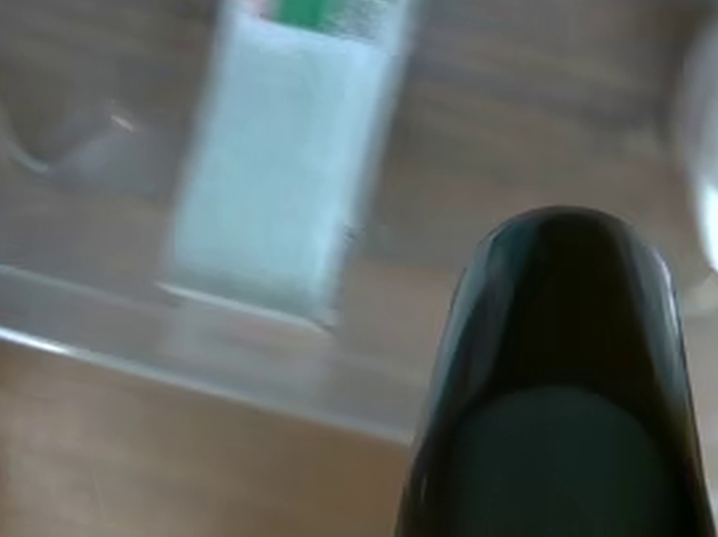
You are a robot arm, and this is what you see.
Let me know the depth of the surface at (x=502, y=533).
about 75 millimeters
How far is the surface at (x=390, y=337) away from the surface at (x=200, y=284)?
about 92 millimeters
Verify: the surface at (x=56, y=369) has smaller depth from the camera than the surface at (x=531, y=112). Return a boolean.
false
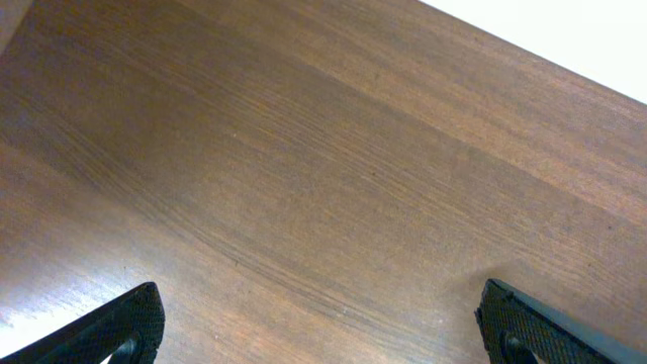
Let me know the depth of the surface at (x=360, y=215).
about 418 millimeters
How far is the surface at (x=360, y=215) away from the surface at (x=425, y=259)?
about 97 millimeters
